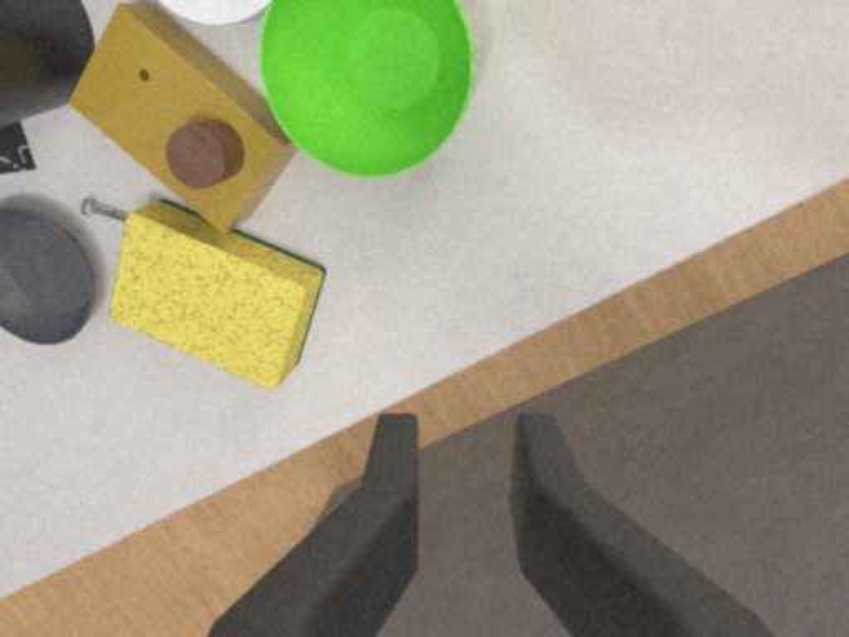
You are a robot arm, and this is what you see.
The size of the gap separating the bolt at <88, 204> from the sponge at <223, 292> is 0.009 m.
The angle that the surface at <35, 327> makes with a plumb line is 32°.
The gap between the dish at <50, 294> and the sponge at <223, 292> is 0.020 m.
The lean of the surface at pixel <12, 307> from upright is 34°.
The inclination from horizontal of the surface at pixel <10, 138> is 90°.
